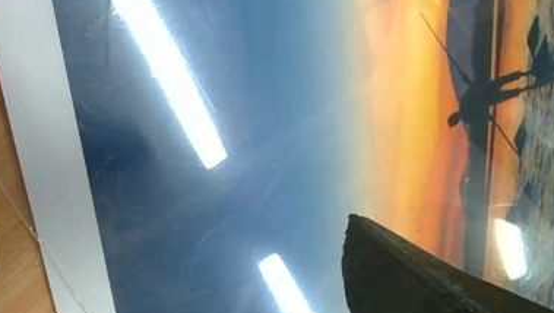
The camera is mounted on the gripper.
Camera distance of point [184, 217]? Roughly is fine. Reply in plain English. The picture puts point [184, 217] at a depth of 7 in.
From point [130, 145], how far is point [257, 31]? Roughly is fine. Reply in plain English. The distance from point [130, 145] to point [257, 31] is 2 in.
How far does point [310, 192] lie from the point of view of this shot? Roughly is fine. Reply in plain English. The depth of point [310, 192] is 8 in.
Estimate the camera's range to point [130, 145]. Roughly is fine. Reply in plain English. Point [130, 145] appears at a camera distance of 6 in.
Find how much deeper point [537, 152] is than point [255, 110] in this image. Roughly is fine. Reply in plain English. Measured from the camera, point [537, 152] sits behind point [255, 110] by 4 in.
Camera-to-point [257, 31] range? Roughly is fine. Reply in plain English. The camera is separated from point [257, 31] by 7 in.
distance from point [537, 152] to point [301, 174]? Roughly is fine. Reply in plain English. The estimated distance from point [301, 174] to point [537, 152] is 5 in.
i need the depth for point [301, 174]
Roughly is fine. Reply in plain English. Looking through the camera, point [301, 174] is about 8 in away.
